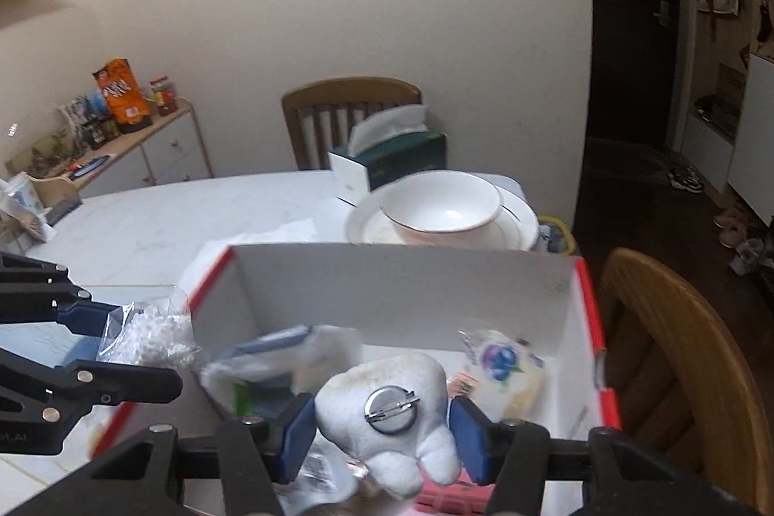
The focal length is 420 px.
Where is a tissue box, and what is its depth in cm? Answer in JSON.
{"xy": [414, 152], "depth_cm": 54.3}
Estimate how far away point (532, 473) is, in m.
0.07
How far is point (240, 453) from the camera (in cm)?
8.4
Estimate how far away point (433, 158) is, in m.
0.57
